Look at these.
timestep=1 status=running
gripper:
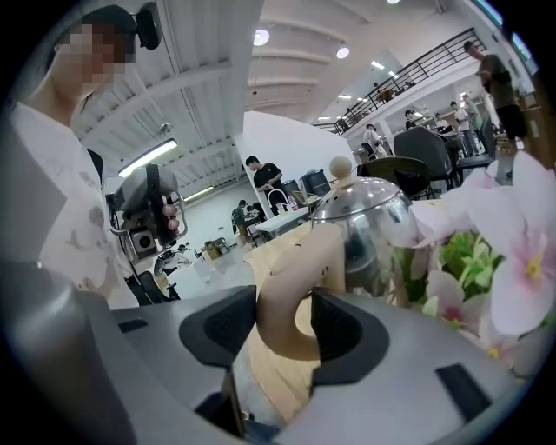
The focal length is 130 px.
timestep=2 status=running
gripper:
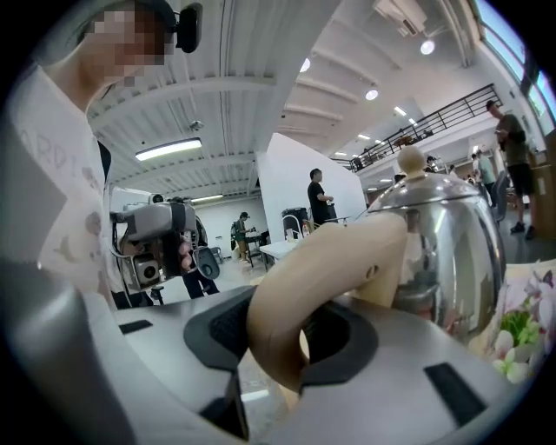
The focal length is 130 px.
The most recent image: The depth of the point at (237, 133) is 2.14 metres.
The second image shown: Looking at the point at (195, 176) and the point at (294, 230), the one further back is the point at (195, 176).
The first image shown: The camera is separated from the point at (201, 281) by 2.68 metres.
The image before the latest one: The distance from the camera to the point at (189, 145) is 2.24 metres.
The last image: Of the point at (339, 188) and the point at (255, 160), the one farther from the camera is the point at (339, 188).
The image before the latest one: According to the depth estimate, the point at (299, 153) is 3.31 metres from the camera.
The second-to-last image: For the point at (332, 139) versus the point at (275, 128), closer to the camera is the point at (275, 128).
